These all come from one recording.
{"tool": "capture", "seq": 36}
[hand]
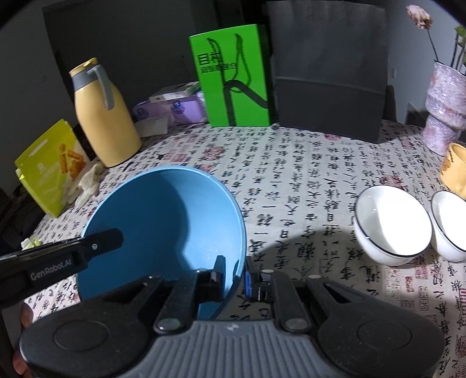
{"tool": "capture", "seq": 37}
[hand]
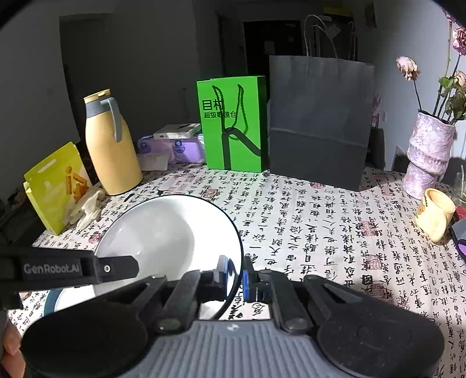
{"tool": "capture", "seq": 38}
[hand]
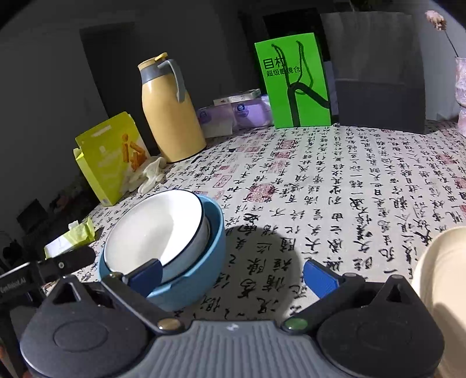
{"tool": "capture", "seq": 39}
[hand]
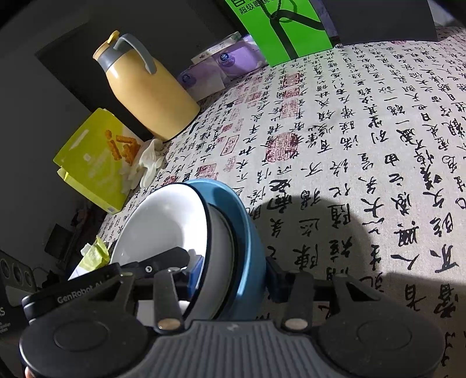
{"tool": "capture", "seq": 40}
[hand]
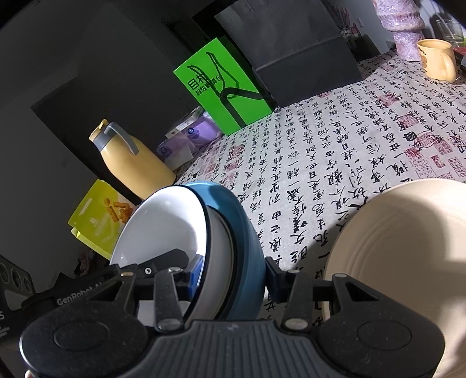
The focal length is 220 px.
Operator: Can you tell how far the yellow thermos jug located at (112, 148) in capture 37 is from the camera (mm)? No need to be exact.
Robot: 543mm
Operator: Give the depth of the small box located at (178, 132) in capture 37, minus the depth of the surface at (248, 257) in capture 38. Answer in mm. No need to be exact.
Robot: 394mm
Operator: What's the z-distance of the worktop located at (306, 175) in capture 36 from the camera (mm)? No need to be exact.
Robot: 396mm
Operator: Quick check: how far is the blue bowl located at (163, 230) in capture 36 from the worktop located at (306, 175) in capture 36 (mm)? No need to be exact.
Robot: 296mm
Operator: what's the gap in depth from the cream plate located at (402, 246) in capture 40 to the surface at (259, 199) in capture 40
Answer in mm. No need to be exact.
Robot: 213mm
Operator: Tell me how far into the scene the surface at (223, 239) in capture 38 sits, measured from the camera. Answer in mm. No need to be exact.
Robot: 207mm
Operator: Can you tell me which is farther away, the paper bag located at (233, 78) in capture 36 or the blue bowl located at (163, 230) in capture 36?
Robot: The paper bag
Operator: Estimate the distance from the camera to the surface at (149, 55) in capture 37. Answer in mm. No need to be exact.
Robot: 2264mm
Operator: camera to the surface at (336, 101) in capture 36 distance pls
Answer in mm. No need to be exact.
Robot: 418mm
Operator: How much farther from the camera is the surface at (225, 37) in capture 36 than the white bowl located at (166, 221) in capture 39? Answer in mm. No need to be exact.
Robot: 229mm
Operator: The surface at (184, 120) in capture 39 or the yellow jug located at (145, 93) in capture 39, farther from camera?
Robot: The surface at (184, 120) in capture 39
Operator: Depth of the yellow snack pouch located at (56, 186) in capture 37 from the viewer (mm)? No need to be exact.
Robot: 476mm
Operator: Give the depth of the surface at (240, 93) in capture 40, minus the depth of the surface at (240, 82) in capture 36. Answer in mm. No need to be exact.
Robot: 90mm
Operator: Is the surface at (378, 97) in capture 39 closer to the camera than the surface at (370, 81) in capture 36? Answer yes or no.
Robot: Yes
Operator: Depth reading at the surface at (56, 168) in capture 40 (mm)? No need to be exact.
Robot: 2086mm
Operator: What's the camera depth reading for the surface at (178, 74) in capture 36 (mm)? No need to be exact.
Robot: 2475mm
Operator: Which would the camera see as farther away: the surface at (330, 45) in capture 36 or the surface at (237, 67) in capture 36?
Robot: The surface at (237, 67) in capture 36
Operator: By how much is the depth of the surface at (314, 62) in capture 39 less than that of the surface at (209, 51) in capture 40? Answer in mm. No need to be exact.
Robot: 116mm
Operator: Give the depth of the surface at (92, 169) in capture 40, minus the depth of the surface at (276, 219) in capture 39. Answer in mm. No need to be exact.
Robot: 2413mm
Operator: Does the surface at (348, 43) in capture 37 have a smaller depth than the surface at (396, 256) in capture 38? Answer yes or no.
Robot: No
